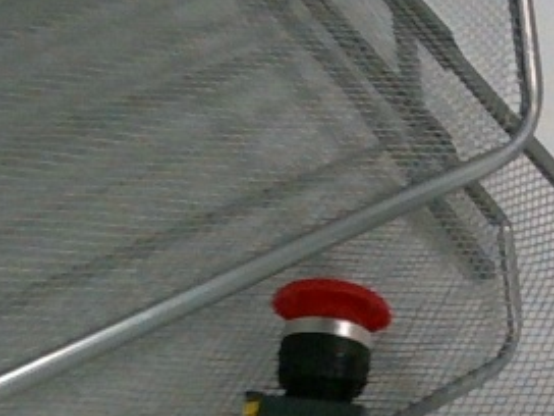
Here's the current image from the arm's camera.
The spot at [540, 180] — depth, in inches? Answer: ~10.1 inches
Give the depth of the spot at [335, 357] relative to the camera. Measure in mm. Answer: ~243 millimeters
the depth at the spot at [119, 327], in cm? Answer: ~20.5 centimeters
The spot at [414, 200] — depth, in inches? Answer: ~8.5 inches
